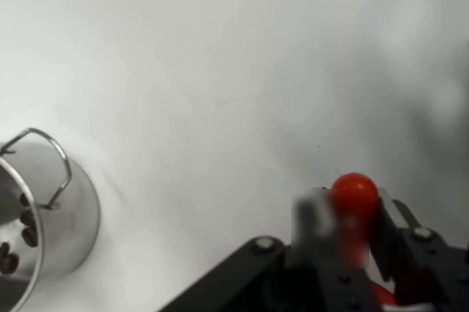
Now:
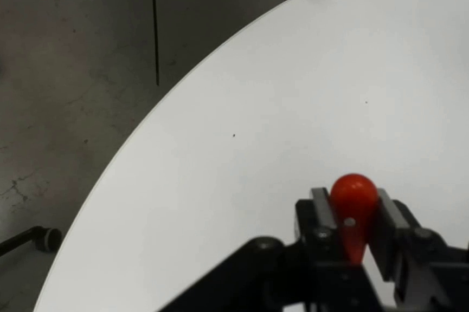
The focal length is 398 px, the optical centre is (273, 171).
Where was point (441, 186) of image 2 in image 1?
[286, 10]
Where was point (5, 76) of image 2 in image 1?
out of view
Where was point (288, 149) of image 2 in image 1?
out of view
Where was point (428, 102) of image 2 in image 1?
out of view
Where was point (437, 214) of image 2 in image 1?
[271, 47]
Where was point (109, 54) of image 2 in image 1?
out of view
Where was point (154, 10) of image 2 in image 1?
out of view
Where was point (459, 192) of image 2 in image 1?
[307, 23]
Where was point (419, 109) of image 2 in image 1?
out of view
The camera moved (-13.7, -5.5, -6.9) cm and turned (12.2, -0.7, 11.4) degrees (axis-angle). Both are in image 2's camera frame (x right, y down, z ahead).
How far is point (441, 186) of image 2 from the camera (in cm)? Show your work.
Same point in image 1: (286, 10)
Lens distortion: small
Corrected for the turn = (286, 10) rotated by (-12.2, 0.7, -11.4) degrees = (268, 102)
Disparity in x = 268 - 441 = -173 px
Pixels from centre = 268 - 273 = -5 px
Depth = (focal length * move right - pixels from centre * move ahead) / disparity = (398 * (-13.7) - (-5) * (-6.9)) / (-173) = (-5452.6 - 34.5) / (-173) = -5487.1 / (-173) = 31.7 cm
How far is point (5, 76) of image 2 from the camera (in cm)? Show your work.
Same point in image 1: out of view, so can't triangulate
Estimated depth ≈ 115.5 cm
